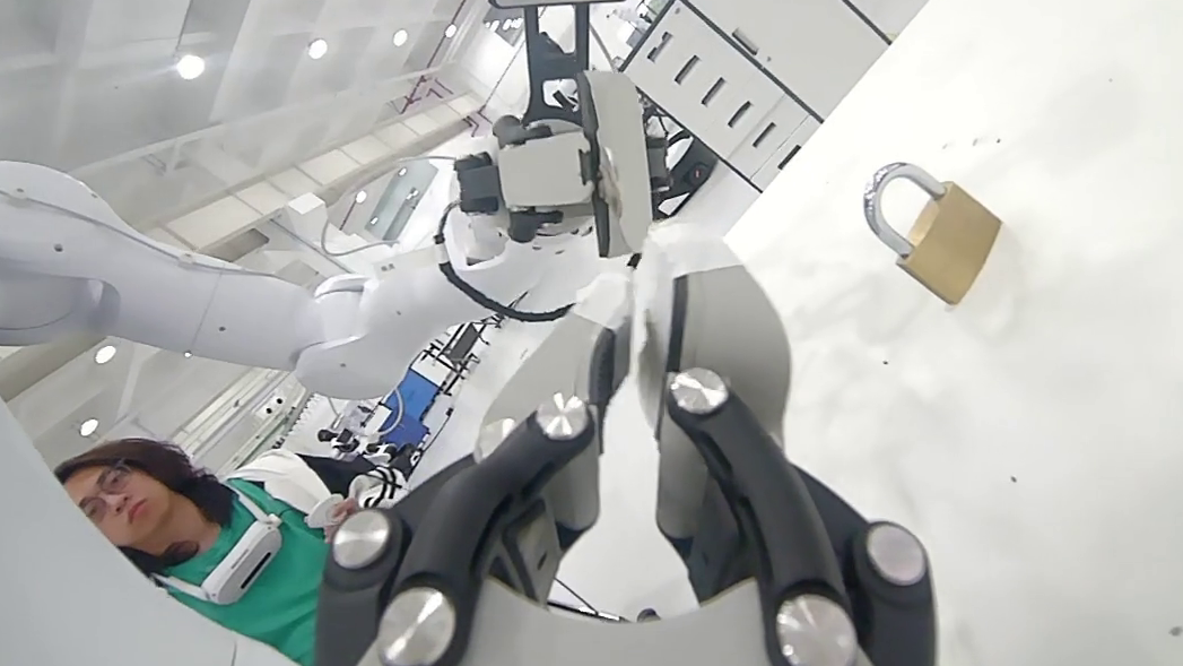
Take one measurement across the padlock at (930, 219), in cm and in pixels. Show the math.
Real size ≈ 4.4 cm
Edge pixels: (897, 264), (957, 185)
Apparent size = √((957 - 897)² + (264 - 185)²) = 99 px
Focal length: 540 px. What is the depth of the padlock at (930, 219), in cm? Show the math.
Depth = focal length · real size / apparent size = 540 · 4.4 / 99 = 24.0 cm
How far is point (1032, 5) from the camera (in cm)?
31.4
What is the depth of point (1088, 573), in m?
0.13
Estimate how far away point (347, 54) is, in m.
5.35
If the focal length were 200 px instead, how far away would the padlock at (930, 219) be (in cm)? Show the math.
Depth = focal length · real size / apparent size = 200 · 4.4 / 99 = 8.9 cm
